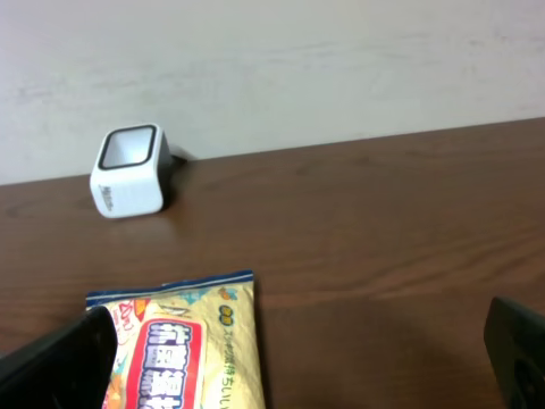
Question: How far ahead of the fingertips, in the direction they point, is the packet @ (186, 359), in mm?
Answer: Approx. 99 mm.

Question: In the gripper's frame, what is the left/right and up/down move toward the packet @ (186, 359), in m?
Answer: Left: 0.07 m; down: 0.12 m.

